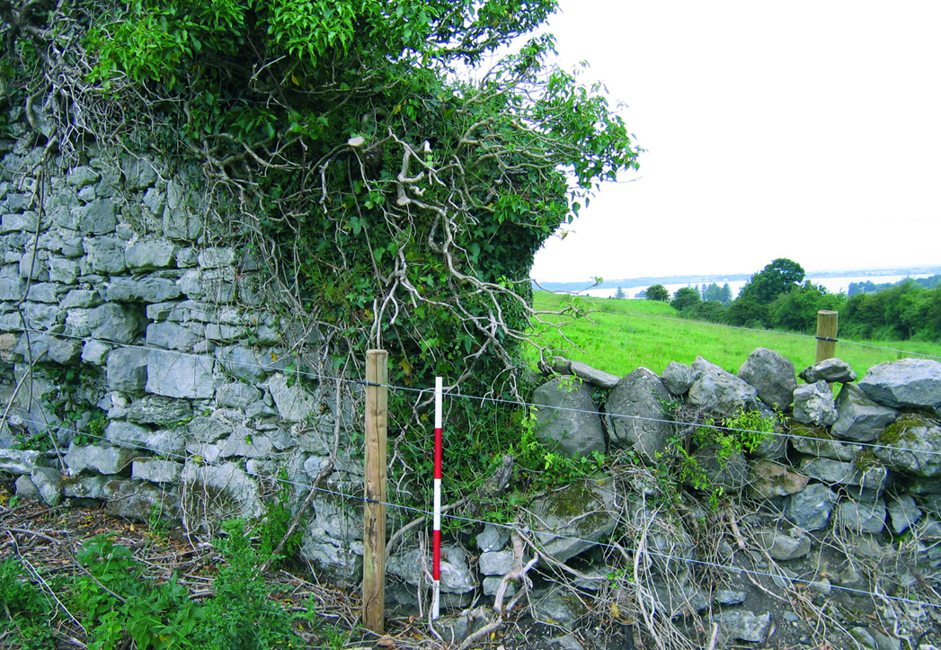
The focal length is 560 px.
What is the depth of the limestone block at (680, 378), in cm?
400.0
